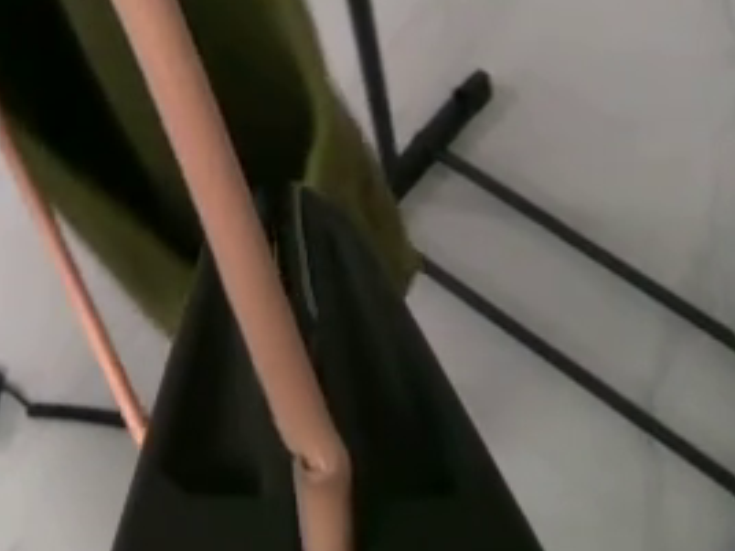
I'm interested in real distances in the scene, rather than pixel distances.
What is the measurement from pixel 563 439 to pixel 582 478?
4.8 cm

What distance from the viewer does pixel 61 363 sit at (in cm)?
119.7

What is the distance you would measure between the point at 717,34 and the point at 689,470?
0.588m

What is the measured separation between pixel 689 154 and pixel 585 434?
393 millimetres

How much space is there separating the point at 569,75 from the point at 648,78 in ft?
0.332

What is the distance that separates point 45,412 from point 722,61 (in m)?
1.031

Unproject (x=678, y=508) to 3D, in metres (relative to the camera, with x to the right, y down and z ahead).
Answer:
(0.346, 0.264, 1.097)

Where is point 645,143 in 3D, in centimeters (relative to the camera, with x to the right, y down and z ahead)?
(35.7, -17.5, 123.8)

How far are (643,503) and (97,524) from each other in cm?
66.4

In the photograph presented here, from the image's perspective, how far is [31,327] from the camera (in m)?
1.216

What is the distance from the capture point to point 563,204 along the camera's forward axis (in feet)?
3.999

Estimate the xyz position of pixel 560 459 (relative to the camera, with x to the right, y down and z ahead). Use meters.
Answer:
(0.222, 0.217, 1.119)

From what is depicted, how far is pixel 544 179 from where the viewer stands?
1.234 metres

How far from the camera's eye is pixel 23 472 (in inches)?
45.14

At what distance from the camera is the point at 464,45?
131.6cm

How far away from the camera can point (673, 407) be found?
112.7 cm

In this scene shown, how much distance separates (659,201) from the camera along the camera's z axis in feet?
3.971

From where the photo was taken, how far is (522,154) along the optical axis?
124.9 cm
